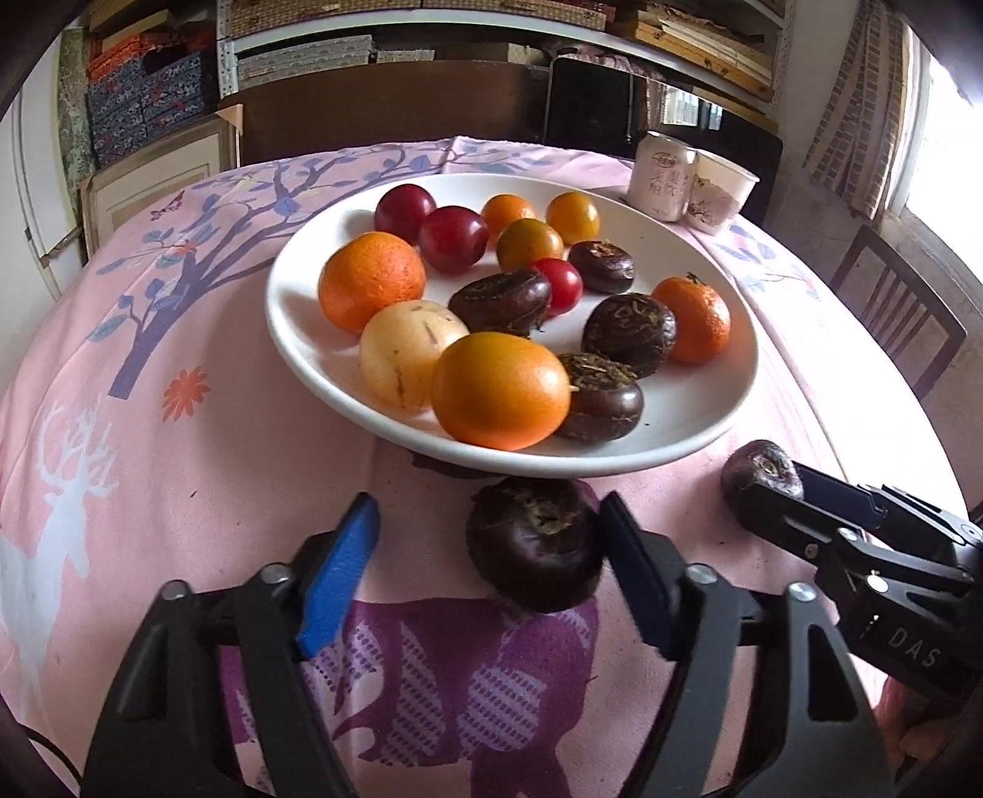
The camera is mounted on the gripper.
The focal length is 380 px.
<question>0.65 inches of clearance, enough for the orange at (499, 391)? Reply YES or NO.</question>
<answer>NO</answer>
